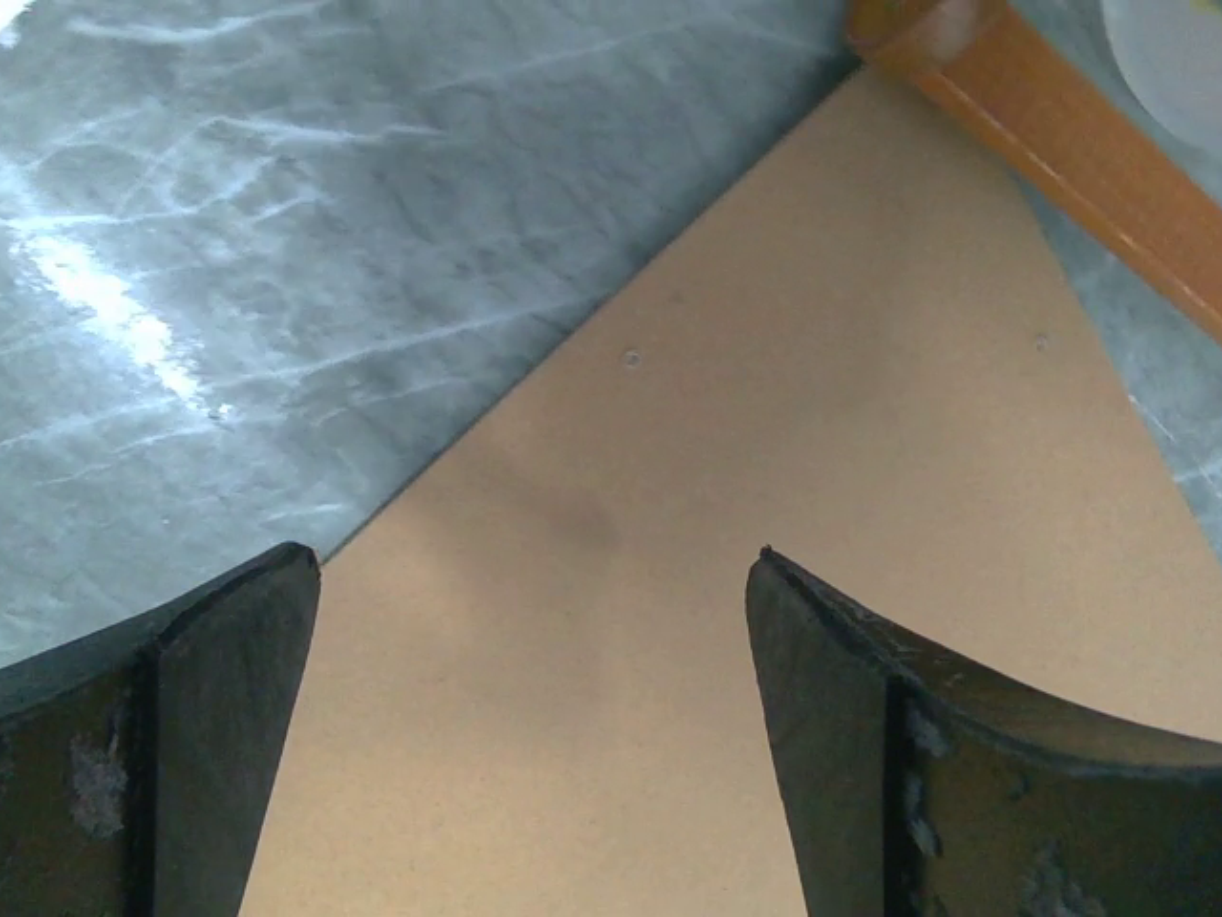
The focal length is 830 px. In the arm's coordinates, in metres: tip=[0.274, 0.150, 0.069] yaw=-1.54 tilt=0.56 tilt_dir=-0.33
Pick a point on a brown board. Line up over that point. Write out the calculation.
Brown board: at (835, 396)
Spot straight below the gripper: (487, 451)
Offset right in the image ≈ 0.090 m
Offset up in the image ≈ 0.009 m
Image right, in the arm's axes = (cos(yaw), sin(yaw)) = (cos(-1.54), sin(-1.54)) = (0.031, -1.000)
Image up, in the arm's axes = (-sin(yaw), cos(yaw)) = (1.000, 0.031)
Move = offset right × image right + offset up × image up = 0.090 × (0.031, -1.000) + 0.009 × (1.000, 0.031) = (0.012, -0.090) m
Goal = tip + move = (0.274, 0.150) + (0.012, -0.090) = (0.286, 0.060) m
Length of the move = √(0.012² + (-0.090)²) = 0.091 m
Lined up already (within 0.02 m)? 0.091 ≥ 0.02, so no
